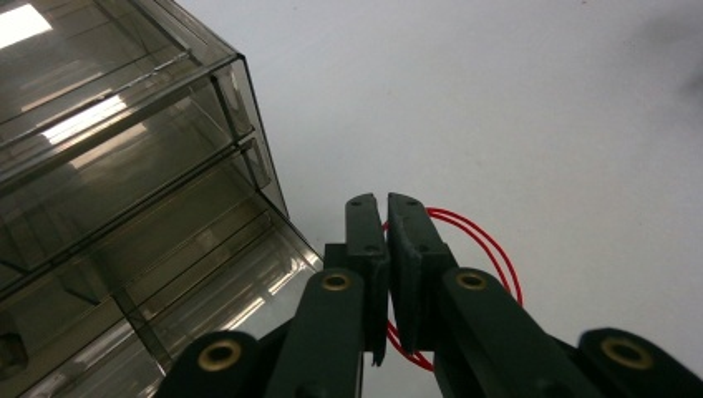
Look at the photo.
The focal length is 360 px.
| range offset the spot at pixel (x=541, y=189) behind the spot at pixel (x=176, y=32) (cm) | 9.4 |
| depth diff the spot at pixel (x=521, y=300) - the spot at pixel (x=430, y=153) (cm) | -4.8 |
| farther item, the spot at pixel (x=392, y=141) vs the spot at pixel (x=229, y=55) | spot at pixel (x=392, y=141) |
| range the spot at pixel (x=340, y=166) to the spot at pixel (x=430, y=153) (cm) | 5.5 |
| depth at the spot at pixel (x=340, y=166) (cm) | 21.1 |
